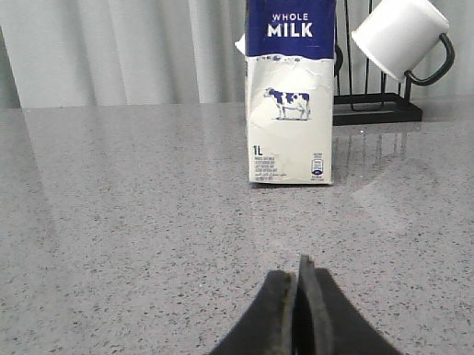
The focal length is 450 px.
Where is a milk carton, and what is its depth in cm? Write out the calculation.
Location: (289, 28)
Edge pixels: (246, 90), (332, 90)
Span in the image = 332 − 246 = 86 px
Physical span ≈ 7.2 cm
Distance from the camera = focal length × physical span ÷ span in the image = 450 × 7.2 ÷ 86 = 37.7 cm
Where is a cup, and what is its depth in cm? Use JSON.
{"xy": [406, 26], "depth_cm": 53.1}
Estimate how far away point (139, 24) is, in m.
0.713
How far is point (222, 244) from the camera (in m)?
0.317
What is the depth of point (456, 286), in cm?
26.4
